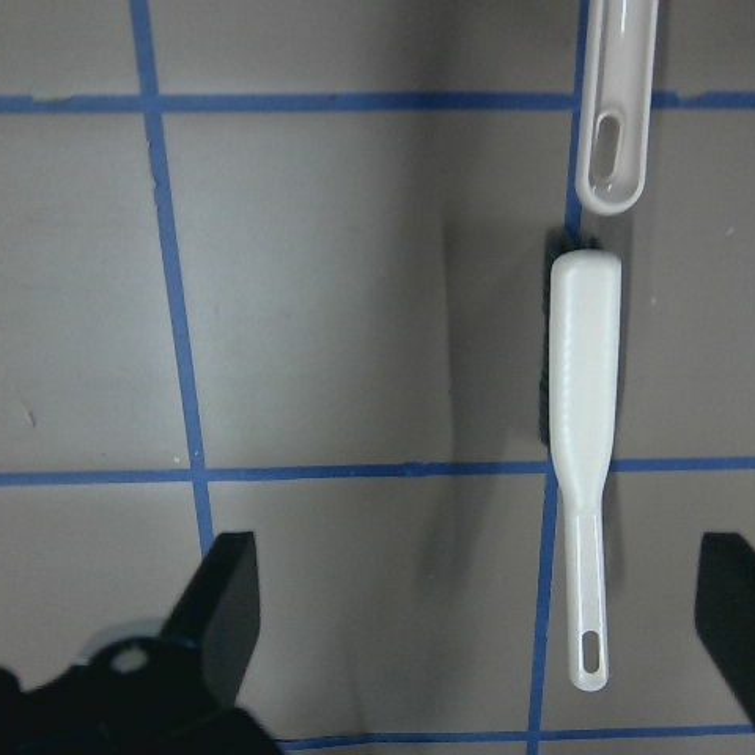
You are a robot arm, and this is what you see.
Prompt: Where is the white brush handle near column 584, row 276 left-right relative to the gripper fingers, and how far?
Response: Close to 6.9 centimetres right.

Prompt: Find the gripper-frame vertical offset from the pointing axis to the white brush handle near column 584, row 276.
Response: It's 4.1 centimetres up.

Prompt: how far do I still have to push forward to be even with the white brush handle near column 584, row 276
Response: I'd say 25.4 centimetres.

